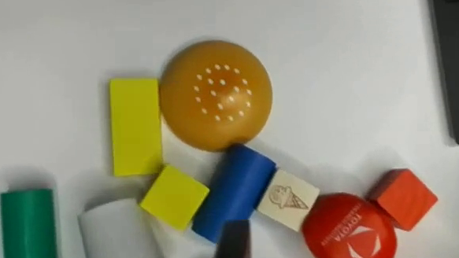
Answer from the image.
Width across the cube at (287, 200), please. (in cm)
3.0 centimetres.
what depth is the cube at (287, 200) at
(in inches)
14.3 inches.
